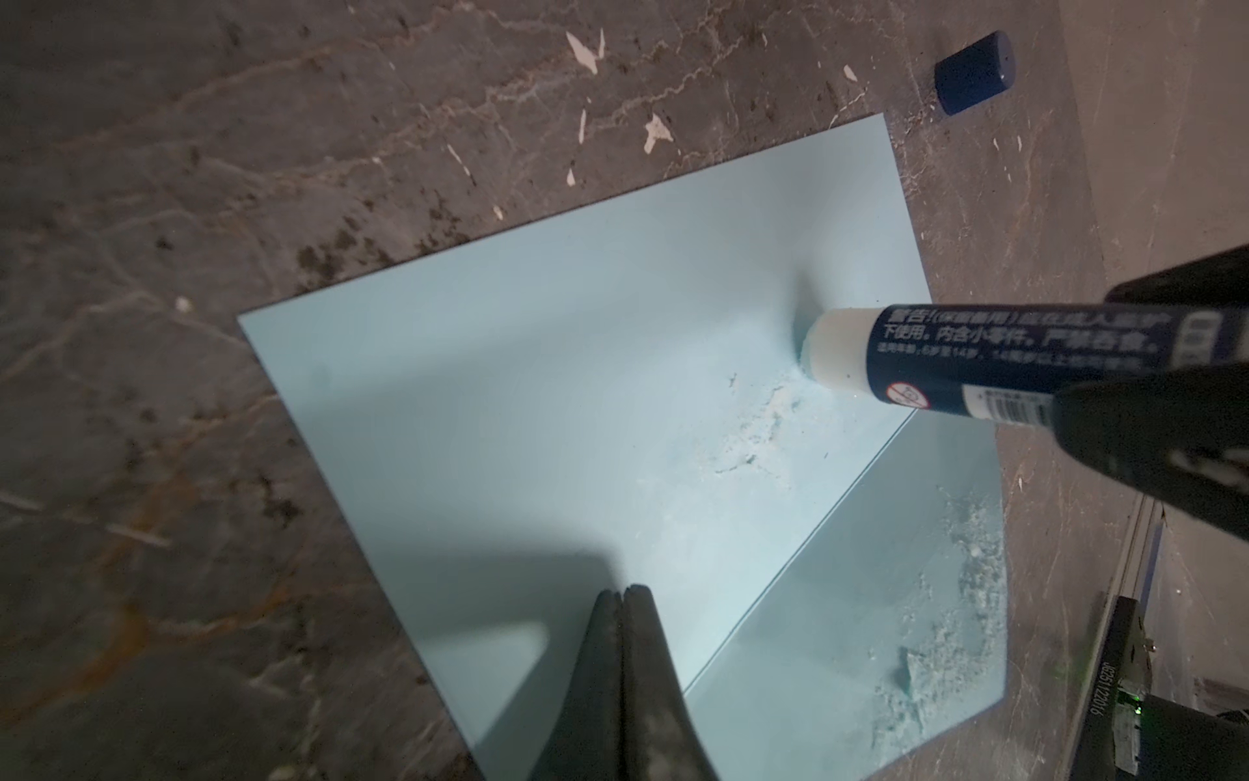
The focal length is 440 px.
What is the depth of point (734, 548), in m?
0.12
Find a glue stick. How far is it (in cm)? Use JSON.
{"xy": [982, 362], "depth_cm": 9.3}
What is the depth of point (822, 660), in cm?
13.2
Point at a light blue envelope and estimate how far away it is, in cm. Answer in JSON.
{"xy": [566, 424], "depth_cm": 9.5}
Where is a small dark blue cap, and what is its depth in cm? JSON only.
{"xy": [973, 74], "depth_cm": 20.7}
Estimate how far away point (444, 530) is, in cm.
8.1
